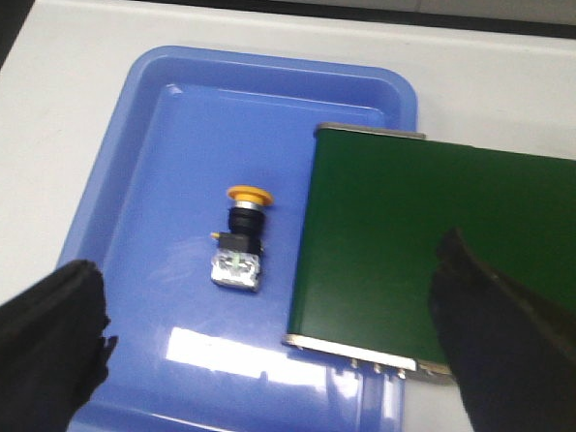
[INFO] the blue tray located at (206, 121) ahead of fingertips along the tool axis: 33.1 centimetres
[INFO] left or right from the gripper to the blue tray: left
